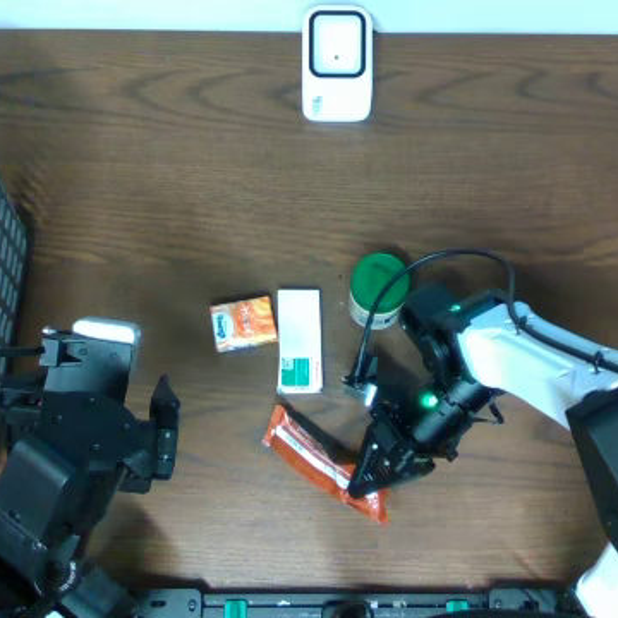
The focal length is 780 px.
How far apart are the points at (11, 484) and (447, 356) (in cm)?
38.4
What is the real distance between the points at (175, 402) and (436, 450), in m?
0.305
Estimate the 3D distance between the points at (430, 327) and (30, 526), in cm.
38.9
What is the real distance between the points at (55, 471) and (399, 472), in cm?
42.3
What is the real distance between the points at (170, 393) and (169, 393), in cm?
0.1
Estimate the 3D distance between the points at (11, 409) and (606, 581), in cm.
47.2
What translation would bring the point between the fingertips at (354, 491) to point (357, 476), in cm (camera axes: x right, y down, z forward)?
0.3, -1.7, -0.6
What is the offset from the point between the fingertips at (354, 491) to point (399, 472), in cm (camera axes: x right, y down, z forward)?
4.0, -3.0, -5.0
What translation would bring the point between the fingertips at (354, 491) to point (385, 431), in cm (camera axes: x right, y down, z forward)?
2.9, -6.8, -3.4
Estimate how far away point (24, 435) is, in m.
0.416
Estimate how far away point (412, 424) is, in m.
0.756
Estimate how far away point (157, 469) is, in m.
0.592
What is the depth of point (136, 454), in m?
0.559
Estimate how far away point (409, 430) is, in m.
0.757
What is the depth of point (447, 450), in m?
0.790
